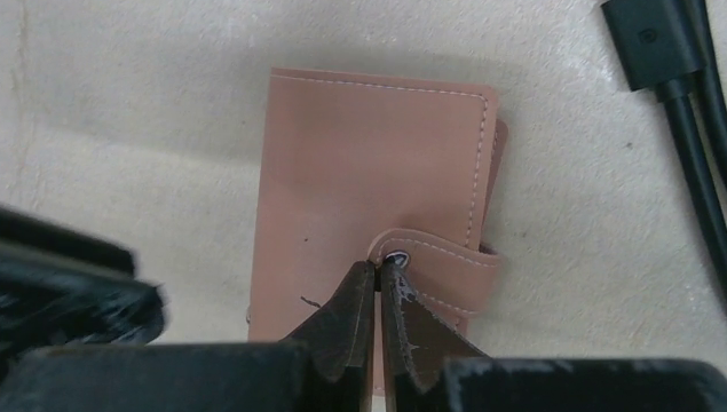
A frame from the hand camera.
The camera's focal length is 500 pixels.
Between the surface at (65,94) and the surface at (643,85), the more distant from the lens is the surface at (65,94).
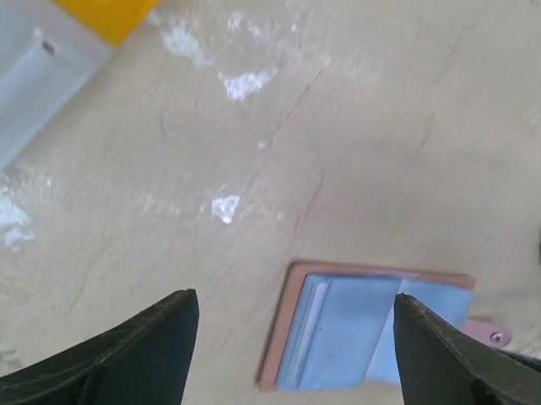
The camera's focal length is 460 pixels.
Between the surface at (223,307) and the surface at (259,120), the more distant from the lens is the surface at (223,307).
